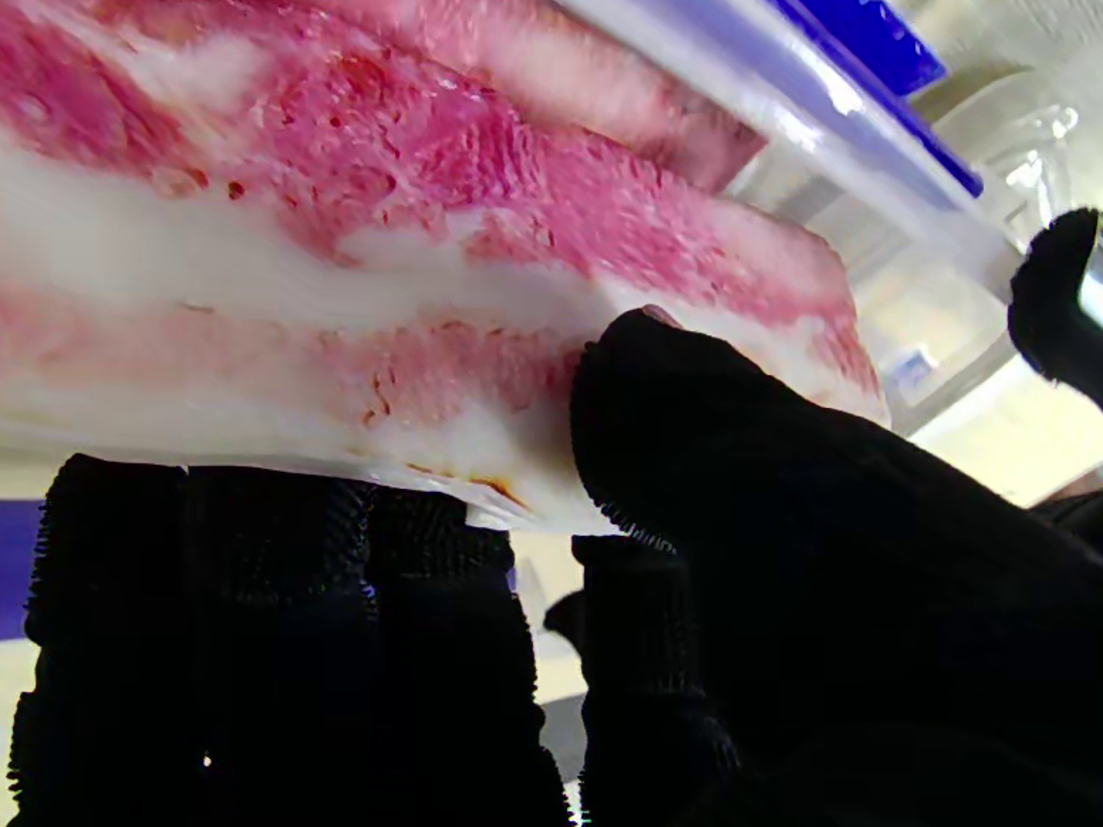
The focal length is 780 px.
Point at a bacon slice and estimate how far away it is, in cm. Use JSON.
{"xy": [87, 206], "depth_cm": 7.9}
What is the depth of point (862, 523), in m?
0.06
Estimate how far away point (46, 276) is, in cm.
7.7
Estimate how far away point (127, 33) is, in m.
0.09
